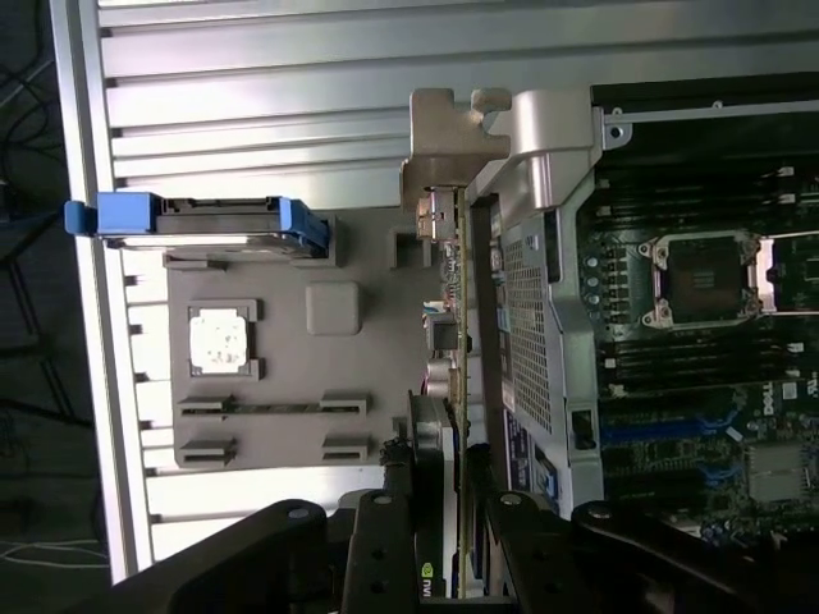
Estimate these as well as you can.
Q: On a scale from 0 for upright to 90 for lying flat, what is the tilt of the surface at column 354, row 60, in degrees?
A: 90°
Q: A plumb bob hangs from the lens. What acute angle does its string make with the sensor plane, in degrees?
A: 89°
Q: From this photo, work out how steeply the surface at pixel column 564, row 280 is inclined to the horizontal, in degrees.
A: 4°
